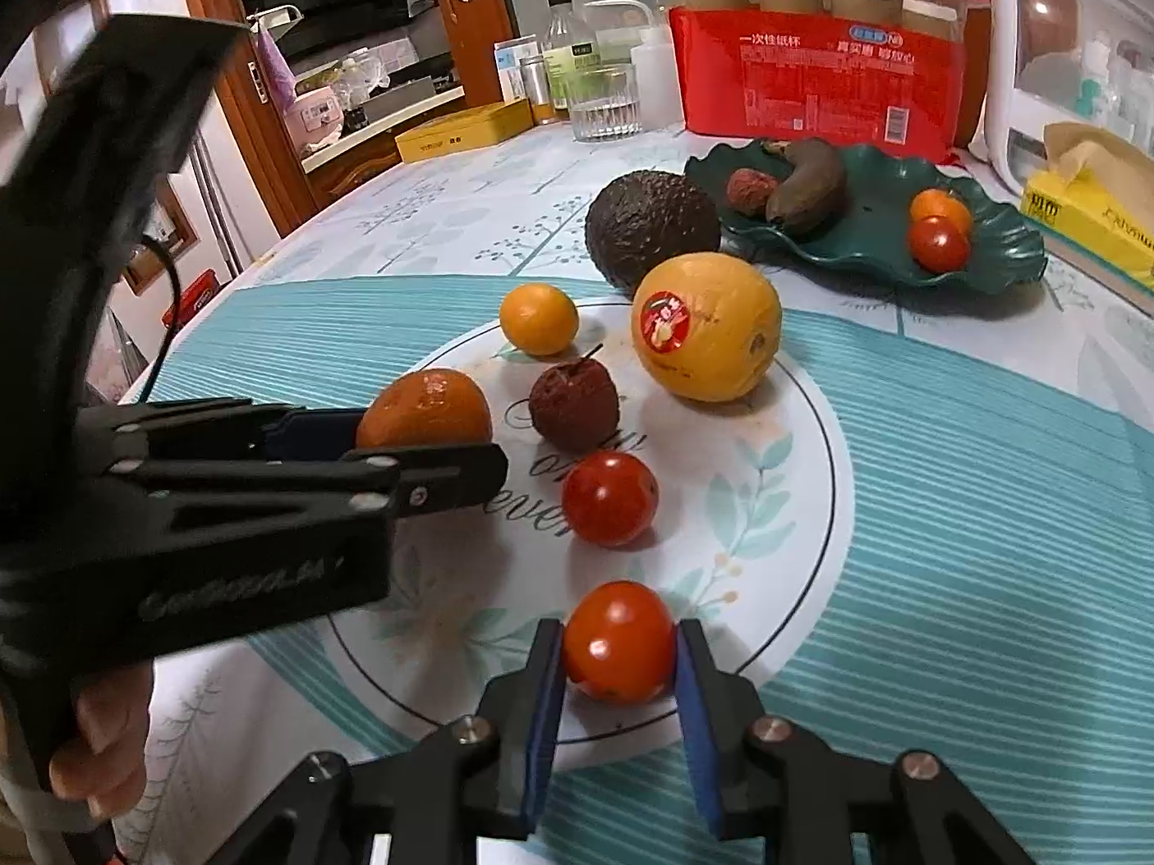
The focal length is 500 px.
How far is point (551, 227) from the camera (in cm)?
29.9
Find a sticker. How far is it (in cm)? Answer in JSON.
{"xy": [665, 323], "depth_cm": 15.2}
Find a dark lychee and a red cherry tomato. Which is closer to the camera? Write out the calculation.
Dark lychee: at (576, 405), depth ≈ 16.1 cm
Red cherry tomato: at (618, 641), depth ≈ 11.0 cm
Compare the depths: 11.0 < 16.1
Closer: red cherry tomato
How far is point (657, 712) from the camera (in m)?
0.121
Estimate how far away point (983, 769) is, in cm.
9.4
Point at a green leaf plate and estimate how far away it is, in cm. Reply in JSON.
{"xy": [995, 255], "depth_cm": 21.0}
